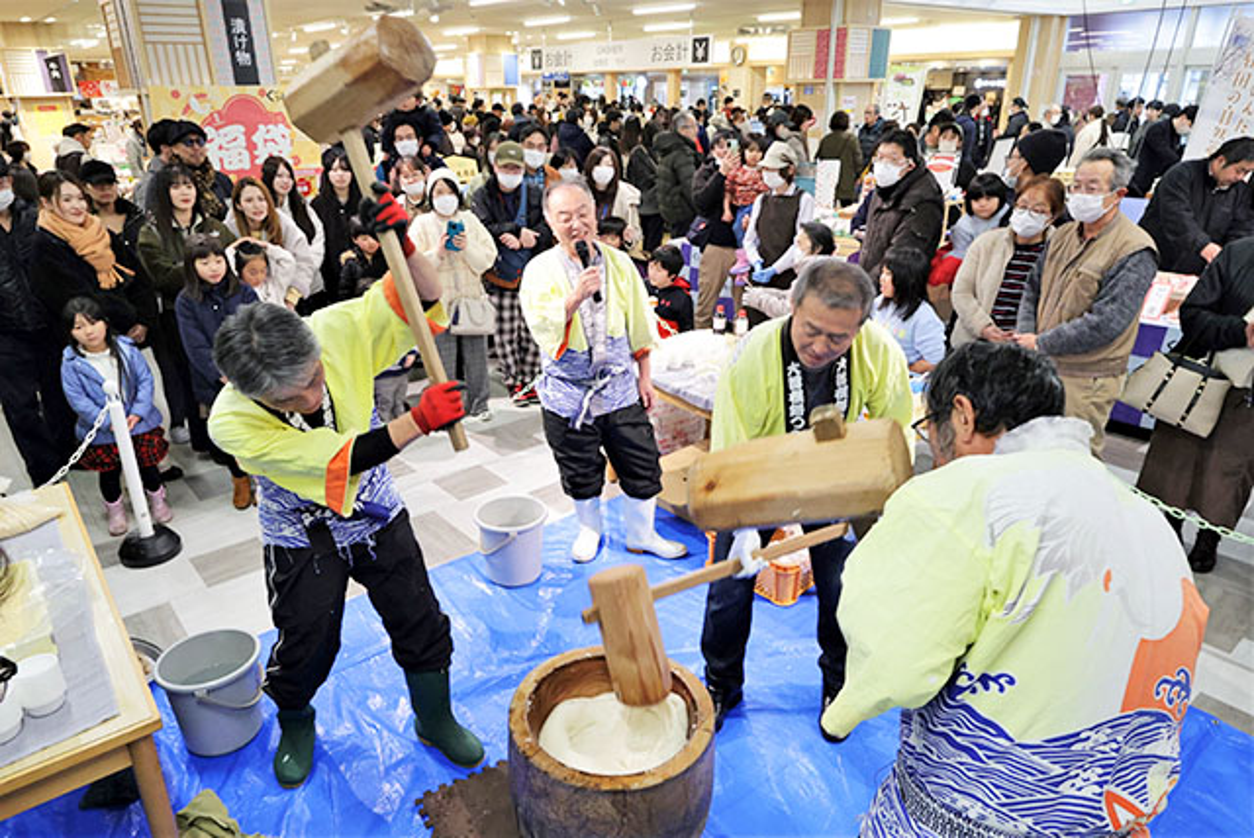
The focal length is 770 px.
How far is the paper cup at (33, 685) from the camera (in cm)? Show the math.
Opposite edges: (37, 654), (37, 717)
Actual size ≈ 15.0 cm
Apparent size = 717 - 654 = 63 px
Depth = focal length × actual size / apparent size = 770 × 15.0 / 63 = 183.3 cm
